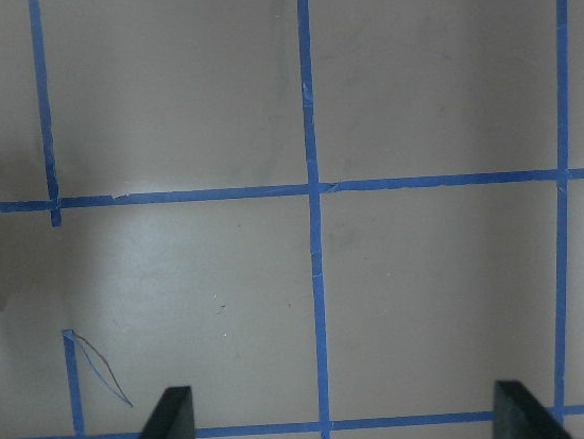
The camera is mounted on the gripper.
Prompt: Guess how far the point at (x=470, y=276) is from the lens. Use cm. Reply in plain English.
Response: The depth is 47.8 cm.

Prompt: how far apart the point at (x=328, y=47) and the point at (x=583, y=71)
Use cm. Reply in plain English.
Response: About 23.9 cm.

Prompt: How far from the camera would you say the point at (x=328, y=47) is, in cm? Reply in plain English.
Response: Approximately 45.0 cm.

